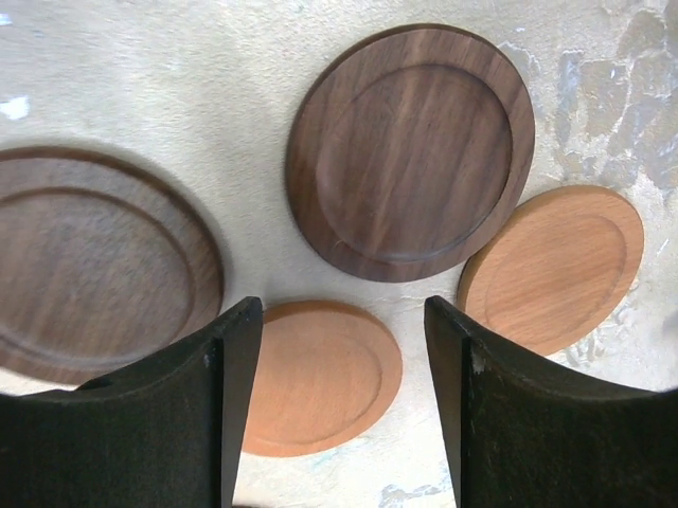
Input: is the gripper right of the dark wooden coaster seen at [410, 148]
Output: No
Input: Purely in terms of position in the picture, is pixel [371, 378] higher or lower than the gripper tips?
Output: Lower
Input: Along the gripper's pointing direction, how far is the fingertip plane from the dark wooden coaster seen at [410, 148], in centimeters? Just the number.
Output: 3.4
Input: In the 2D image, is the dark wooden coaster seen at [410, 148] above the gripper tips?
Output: Yes
